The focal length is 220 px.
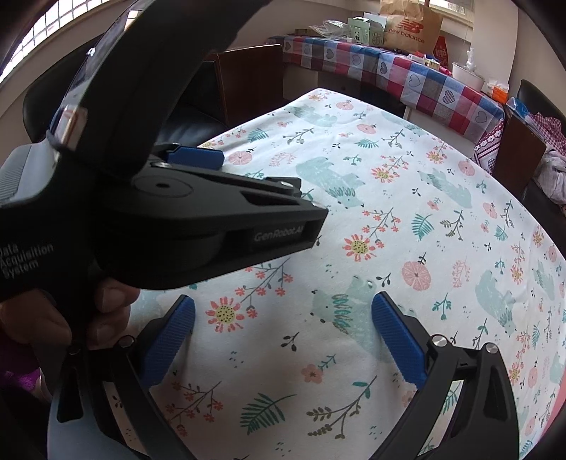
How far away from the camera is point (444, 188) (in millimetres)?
168

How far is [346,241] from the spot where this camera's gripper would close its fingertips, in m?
0.052

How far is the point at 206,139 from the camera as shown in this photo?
45.1 centimetres

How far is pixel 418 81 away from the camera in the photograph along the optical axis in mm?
561

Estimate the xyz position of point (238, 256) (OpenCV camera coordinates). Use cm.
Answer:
(-1.3, 0.7, 6.3)

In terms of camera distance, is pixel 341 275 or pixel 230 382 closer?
pixel 230 382

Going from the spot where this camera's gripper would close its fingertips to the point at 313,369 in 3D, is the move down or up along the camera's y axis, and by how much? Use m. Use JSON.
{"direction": "down", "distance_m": 0.033}

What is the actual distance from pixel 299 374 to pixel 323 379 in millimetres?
13

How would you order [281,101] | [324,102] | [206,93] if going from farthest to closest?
1. [281,101]
2. [206,93]
3. [324,102]

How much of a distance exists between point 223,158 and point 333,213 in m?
0.107

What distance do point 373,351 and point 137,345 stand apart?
113 mm

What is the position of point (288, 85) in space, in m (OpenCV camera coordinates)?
(0.030, -0.908, 1.114)

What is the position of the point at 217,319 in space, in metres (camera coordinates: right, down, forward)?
(-0.037, 0.048, 0.111)

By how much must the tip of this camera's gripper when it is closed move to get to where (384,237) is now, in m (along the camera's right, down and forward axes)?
(0.069, -0.034, 0.011)

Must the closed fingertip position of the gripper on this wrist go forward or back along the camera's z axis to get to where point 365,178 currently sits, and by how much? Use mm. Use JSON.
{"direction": "forward", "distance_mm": 46}

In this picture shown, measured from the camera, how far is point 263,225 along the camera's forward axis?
0.216ft

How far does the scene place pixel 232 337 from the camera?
106mm

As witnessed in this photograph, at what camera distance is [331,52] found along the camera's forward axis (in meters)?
0.751

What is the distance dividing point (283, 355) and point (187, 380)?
0.056m

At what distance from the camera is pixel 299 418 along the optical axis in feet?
0.260

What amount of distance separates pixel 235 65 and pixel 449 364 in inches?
22.03

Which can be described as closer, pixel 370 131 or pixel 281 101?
pixel 370 131

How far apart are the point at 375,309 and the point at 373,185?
0.351 ft

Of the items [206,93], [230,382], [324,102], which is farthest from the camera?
[206,93]

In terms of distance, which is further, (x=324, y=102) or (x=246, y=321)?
(x=324, y=102)

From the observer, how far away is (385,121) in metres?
0.229

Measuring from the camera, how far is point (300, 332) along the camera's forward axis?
10.7cm
